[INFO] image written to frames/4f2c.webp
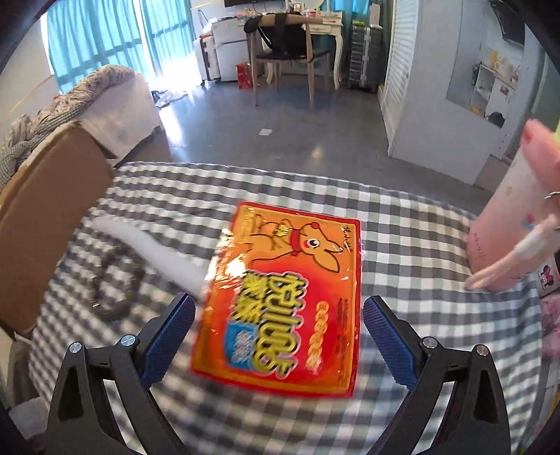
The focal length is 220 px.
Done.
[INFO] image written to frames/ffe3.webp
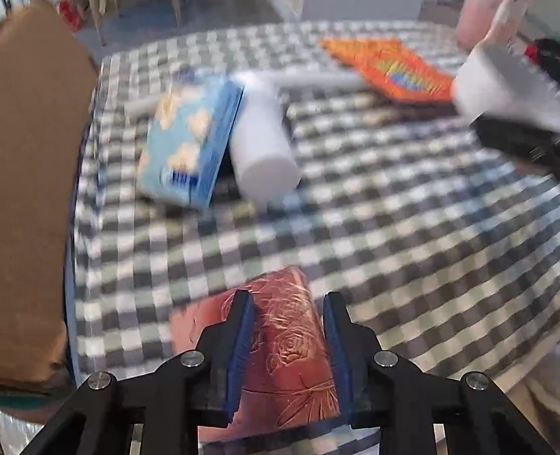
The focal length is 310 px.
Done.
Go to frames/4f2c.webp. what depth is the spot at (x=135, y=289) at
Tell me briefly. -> 150 millimeters, roughly.
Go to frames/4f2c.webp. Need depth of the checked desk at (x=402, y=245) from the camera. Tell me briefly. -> Maybe 155 millimeters.
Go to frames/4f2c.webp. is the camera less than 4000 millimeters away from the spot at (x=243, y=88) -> yes
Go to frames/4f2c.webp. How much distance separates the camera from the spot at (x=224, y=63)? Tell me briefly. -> It's about 1758 millimeters away.
